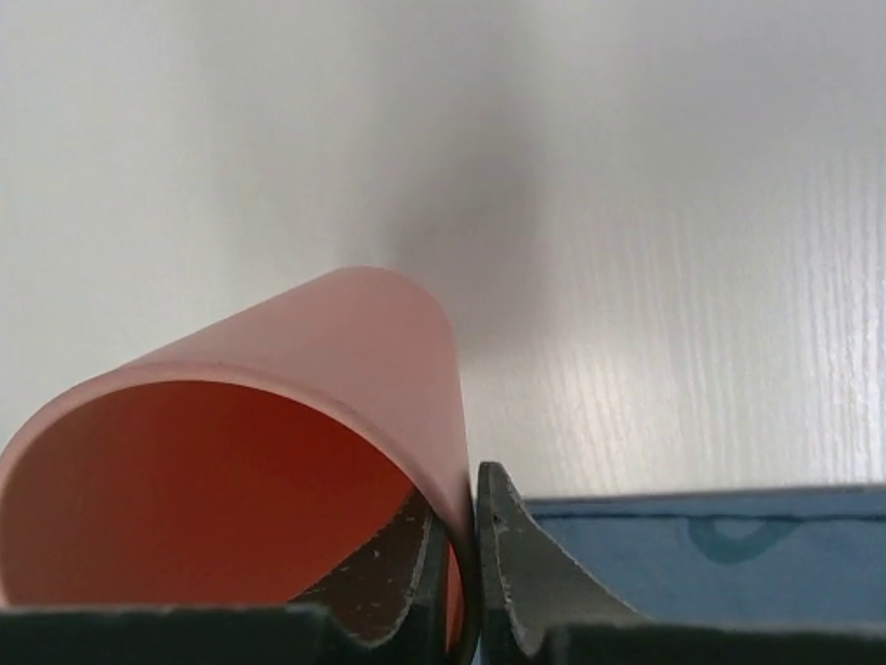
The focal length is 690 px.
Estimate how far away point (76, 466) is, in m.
0.13
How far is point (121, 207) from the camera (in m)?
0.28
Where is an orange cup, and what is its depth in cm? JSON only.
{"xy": [221, 468], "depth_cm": 18.2}
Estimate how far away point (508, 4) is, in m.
0.22
